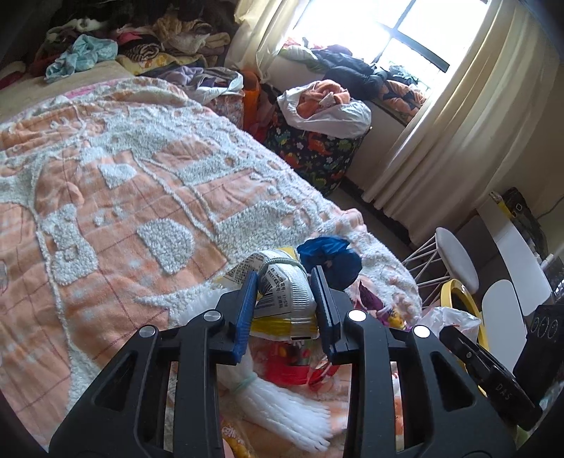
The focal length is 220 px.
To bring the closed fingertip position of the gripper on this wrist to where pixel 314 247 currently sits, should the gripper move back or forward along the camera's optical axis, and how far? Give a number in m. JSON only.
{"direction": "forward", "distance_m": 0.090}

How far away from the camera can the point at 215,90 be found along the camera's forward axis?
94.8cm

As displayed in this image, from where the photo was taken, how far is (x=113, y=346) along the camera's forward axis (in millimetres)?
101

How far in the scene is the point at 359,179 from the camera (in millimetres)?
1382

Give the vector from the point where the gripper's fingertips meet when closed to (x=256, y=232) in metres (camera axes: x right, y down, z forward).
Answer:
(-0.028, -0.026, 0.109)

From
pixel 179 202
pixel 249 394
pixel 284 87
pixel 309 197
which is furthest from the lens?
pixel 284 87

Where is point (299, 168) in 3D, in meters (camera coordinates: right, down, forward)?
(0.095, -0.299, 1.132)

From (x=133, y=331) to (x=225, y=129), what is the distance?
0.36 m

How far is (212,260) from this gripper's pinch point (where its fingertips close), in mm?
89

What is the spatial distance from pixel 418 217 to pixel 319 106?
939mm

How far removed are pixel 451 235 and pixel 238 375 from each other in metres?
1.08

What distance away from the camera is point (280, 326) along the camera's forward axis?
0.09 m

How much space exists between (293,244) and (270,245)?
3.1cm

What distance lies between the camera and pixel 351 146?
1.01 metres

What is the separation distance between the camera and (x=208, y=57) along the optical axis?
1159 millimetres

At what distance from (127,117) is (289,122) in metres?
0.79

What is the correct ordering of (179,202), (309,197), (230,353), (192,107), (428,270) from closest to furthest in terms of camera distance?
(230,353) < (179,202) < (309,197) < (192,107) < (428,270)

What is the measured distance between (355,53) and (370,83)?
543mm

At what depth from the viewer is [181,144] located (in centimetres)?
28.2

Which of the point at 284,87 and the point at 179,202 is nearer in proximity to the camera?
the point at 179,202

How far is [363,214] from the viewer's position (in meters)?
1.39

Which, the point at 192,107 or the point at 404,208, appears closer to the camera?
the point at 192,107

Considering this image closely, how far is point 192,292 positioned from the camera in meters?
0.16

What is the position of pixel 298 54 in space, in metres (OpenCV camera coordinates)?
(0.122, -1.209, 1.191)

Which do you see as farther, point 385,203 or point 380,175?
point 385,203

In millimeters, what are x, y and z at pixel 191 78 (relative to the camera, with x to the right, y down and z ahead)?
(-490, -795, 906)

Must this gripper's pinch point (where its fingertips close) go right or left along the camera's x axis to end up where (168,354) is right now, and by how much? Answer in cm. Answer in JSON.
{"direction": "left", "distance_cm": 4.2}
